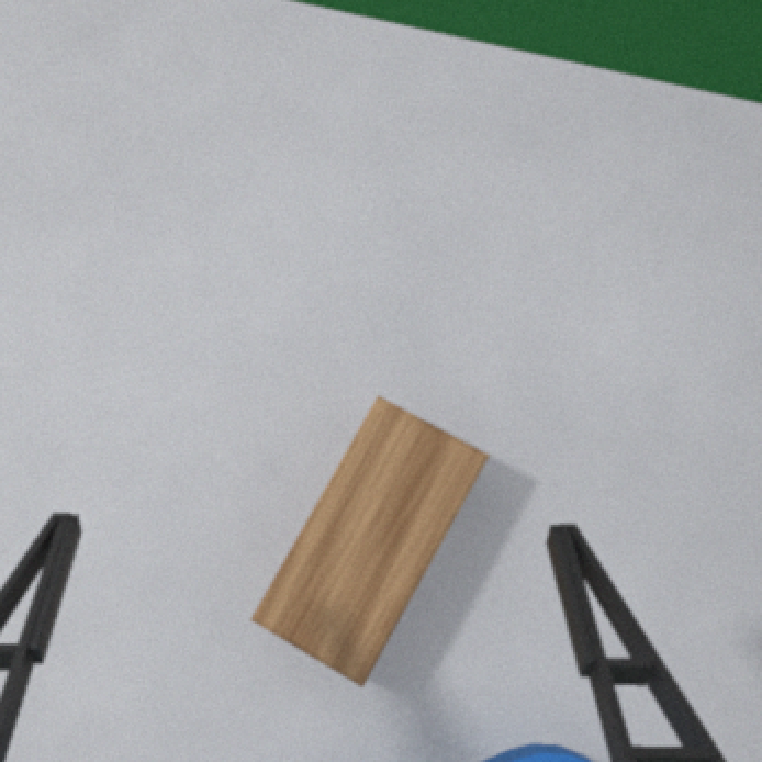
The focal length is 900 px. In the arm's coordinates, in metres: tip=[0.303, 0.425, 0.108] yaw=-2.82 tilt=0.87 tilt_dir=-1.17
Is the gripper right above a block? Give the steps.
Block: at (370, 541)
Going straight down, the gripper lands at: (333, 543)
Offset right in the image ~ 0.009 m
Offset up in the image ~ 0.001 m
Image right, in the arm's axes = (cos(yaw), sin(yaw)) = (cos(-2.82), sin(-2.82)) = (-0.949, -0.316)
Image up, in the arm's axes = (-sin(yaw), cos(yaw)) = (0.316, -0.949)
Move = offset right * image right + offset up * image up = 0.009 * (-0.949, -0.316) + 0.001 * (0.316, -0.949) = (-0.008, -0.004) m
New position = tip + move = (0.303, 0.425) + (-0.008, -0.004) = (0.295, 0.421) m
Length of the move = sqrt((-0.008)**2 + (-0.004)**2) = 0.009 m
Lined up (within 0.02 m)? 0.009 < 0.02, so yes
